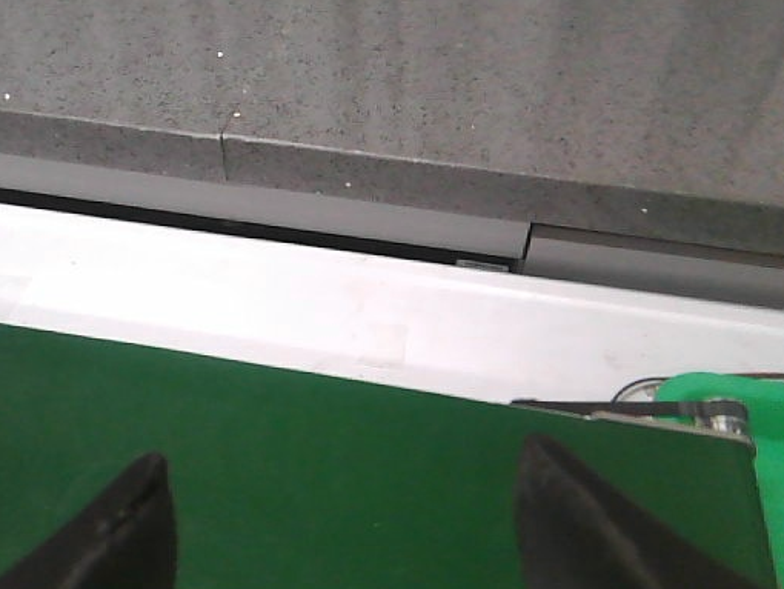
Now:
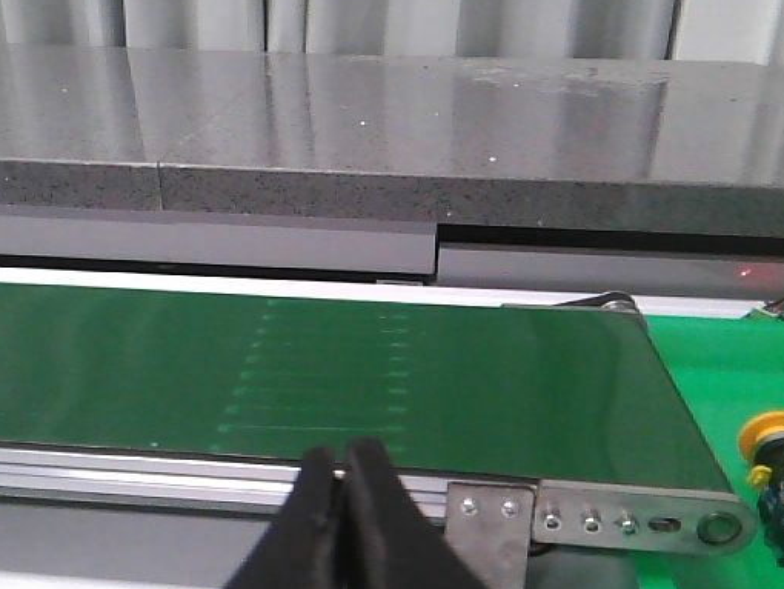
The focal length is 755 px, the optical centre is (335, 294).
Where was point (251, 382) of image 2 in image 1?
[315, 538]
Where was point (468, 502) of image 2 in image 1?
out of view
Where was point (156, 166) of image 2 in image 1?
[218, 138]
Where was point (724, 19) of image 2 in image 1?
out of view
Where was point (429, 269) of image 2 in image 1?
[517, 254]
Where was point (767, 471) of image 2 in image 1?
out of view
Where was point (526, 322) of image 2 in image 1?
[621, 448]
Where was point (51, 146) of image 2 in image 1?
[103, 90]
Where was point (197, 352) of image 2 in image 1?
[261, 478]
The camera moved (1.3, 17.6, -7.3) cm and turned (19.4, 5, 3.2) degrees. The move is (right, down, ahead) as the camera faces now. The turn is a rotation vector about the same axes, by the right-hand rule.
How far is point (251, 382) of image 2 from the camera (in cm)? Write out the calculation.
Same point in image 1: (315, 538)
Lens distortion: small
Corrected for the turn = (315, 538) rotated by (-19.4, -5, -3.2) degrees = (262, 875)
Shift in y = 875 − 382 = 493 px
Pixels from centre = 875 − 294 = 581 px
Depth = (focal length × move down − pixels from centre × move ahead) / shift = (755 × 17.6 − 581 × (-7.3)) / 493 = (13288 − (-4241.3)) / 493 = 17529.3 / 493 = 35.6 cm
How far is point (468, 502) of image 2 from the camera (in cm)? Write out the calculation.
Same point in image 1: out of view, so can't triangulate
Depth by eye ≈ 29.7 cm
